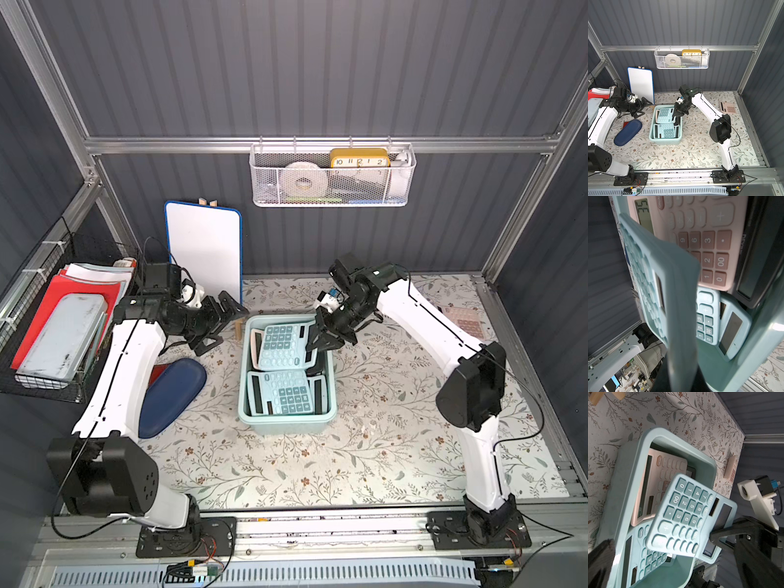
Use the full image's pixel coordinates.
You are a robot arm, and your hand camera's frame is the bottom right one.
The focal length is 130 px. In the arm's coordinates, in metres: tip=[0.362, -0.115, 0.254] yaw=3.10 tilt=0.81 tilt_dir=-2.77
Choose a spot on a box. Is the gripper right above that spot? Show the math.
Box: at (626, 486)
Where the gripper would land: (592, 484)
Offset right in the image ≈ 0.012 m
Offset up in the image ≈ 0.021 m
Image right, in the arm's axes = (cos(yaw), sin(yaw)) = (cos(3.10), sin(3.10)) = (-0.999, 0.042)
Image up, in the arm's axes = (-sin(yaw), cos(yaw)) = (-0.042, -0.999)
Move = offset right · image right + offset up · image up = 0.012 · (-0.999, 0.042) + 0.021 · (-0.042, -0.999) = (-0.013, -0.020) m
Target = tip + move = (0.362, -0.115) + (-0.013, -0.020) = (0.349, -0.135) m
Length of the move = √((-0.013)² + (-0.020)²) = 0.024 m
Lined up (within 0.02 m)? 0.024 ≥ 0.02, so no
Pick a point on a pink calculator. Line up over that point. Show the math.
Pink calculator: at (660, 478)
Where the gripper would land: (592, 484)
Offset right in the image ≈ 0.086 m
Offset up in the image ≈ 0.017 m
Image right, in the arm's axes = (cos(yaw), sin(yaw)) = (cos(3.10), sin(3.10)) = (-0.999, 0.042)
Image up, in the arm's axes = (-sin(yaw), cos(yaw)) = (-0.042, -0.999)
Move = offset right · image right + offset up · image up = 0.086 · (-0.999, 0.042) + 0.017 · (-0.042, -0.999) = (-0.087, -0.013) m
Target = tip + move = (0.362, -0.115) + (-0.087, -0.013) = (0.275, -0.128) m
Length of the move = √((-0.087)² + (-0.013)²) = 0.088 m
Already lined up (within 0.02 m)? 0.088 ≥ 0.02, so no
